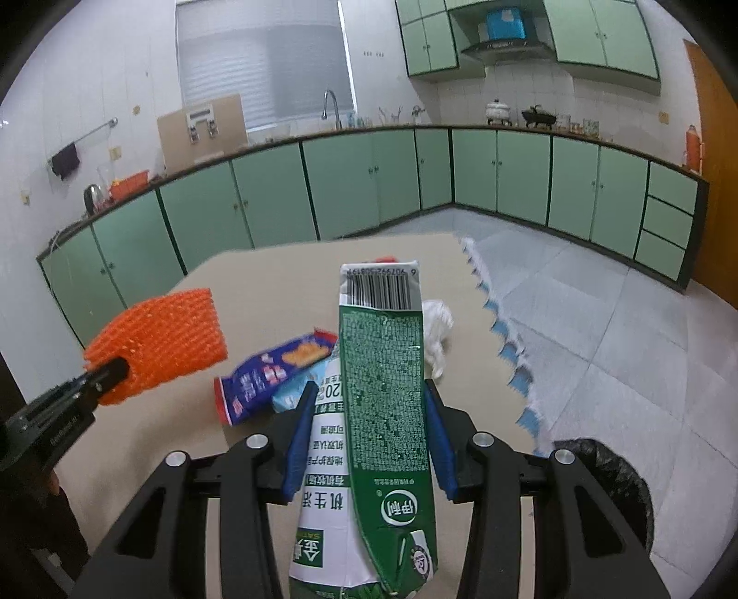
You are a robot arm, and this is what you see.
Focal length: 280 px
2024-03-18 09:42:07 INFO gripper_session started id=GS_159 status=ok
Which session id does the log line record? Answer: The log line records the session id GS_159.
depth of the surface at 508,433 Answer: 17.3 cm.
Find the real distance, not the image one, between the surface at 444,385 and the flattened green milk carton seen at 383,392. Answer: 13.5 cm.
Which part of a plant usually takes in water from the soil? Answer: The roots
What is the distance between the camera and the flattened green milk carton seen at 383,392? Answer: 10.2 cm.
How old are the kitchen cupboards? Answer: The photo can't tell us that.
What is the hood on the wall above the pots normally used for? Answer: It is used to draw away smoke, steam and smells while cooking.
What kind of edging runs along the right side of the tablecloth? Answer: It has a scalloped border in blue and white.
